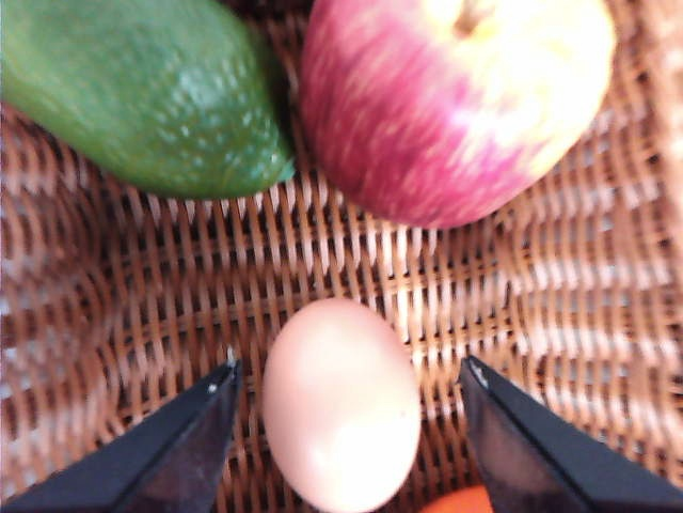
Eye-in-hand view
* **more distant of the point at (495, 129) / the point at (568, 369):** the point at (568, 369)
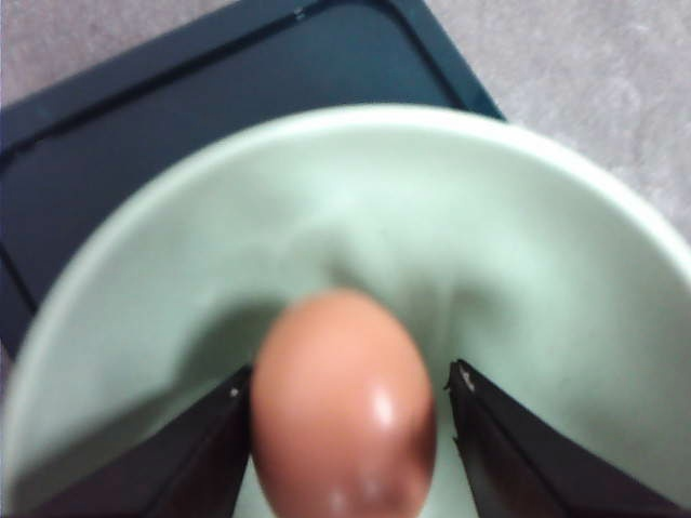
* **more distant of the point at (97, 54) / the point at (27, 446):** the point at (97, 54)
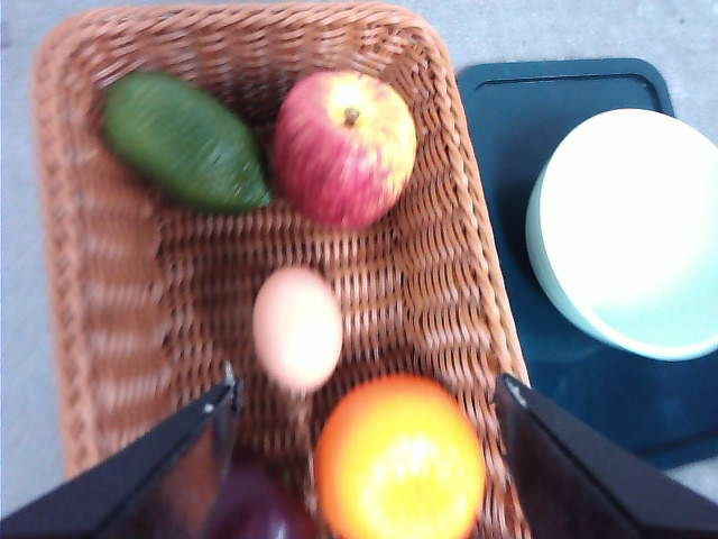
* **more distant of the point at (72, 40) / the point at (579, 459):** the point at (72, 40)
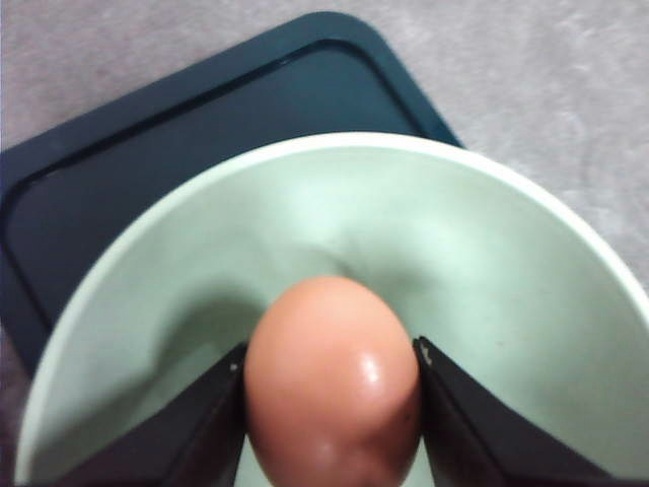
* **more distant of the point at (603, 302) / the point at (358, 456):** the point at (603, 302)
